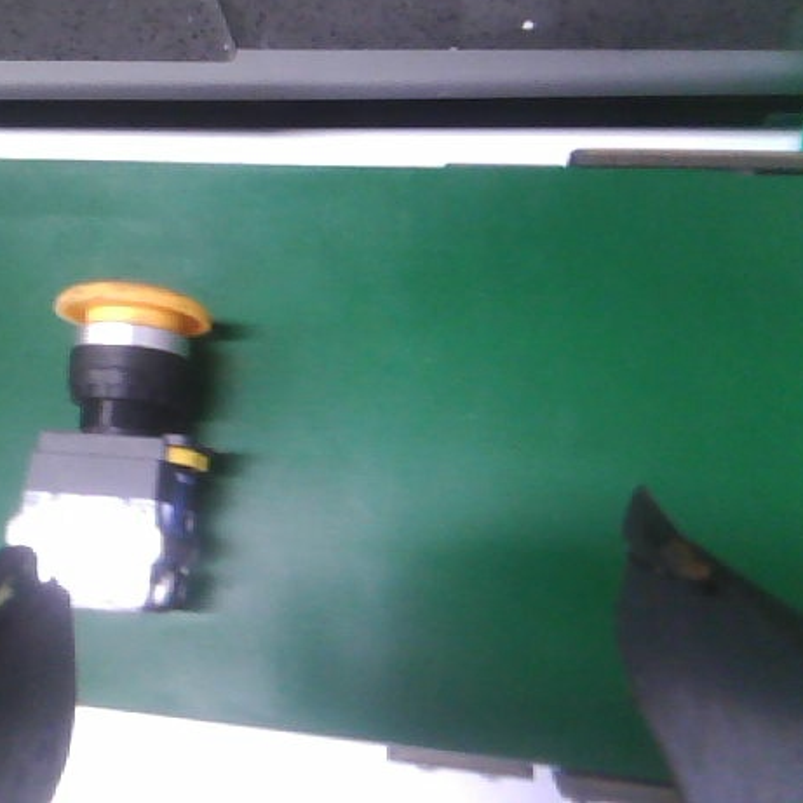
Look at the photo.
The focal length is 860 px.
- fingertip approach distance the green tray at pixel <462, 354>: 11.2 centimetres
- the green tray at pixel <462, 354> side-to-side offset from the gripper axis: 3.3 centimetres to the right
